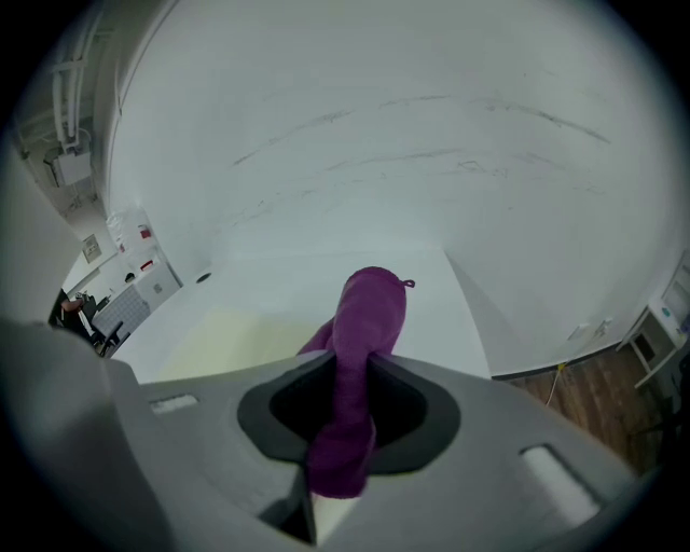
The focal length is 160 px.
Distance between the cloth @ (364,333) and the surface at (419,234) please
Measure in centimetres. approx 32.6 cm
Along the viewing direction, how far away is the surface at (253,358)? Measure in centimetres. About 20.6 cm from the camera.
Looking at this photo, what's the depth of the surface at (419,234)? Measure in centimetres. The camera is 35.5 cm from the surface at (419,234).
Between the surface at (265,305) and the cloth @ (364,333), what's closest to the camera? The cloth @ (364,333) is nearer the lens.
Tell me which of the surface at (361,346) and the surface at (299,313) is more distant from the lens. The surface at (299,313) is farther.
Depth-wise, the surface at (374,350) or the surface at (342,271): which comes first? The surface at (374,350) is nearer the lens.
